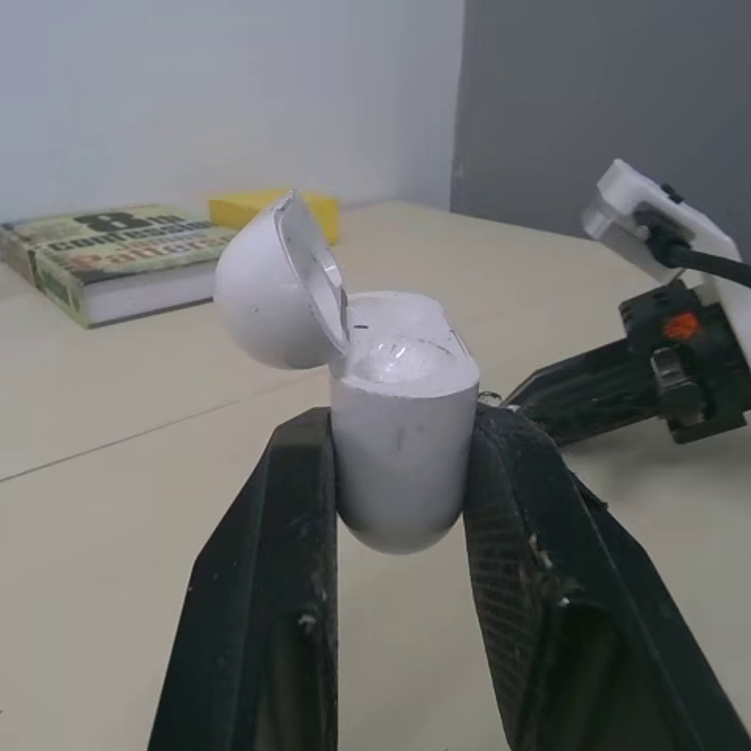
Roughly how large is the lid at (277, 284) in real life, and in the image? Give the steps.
True size ≈ 2.0 cm
Edges: (250, 225), (314, 366)
Size in the image = √((314 - 250)² + (366 - 225)²) = 155 px
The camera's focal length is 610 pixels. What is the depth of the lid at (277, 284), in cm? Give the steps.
Distance = focal length × true size / size in the image = 610 × 2.0 / 155 = 7.9 cm
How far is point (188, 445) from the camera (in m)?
0.283
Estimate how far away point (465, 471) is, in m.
0.085
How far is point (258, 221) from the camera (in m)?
0.080
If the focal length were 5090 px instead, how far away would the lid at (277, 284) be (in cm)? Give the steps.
Distance = focal length × true size / size in the image = 5090 × 2.0 / 155 = 65.7 cm
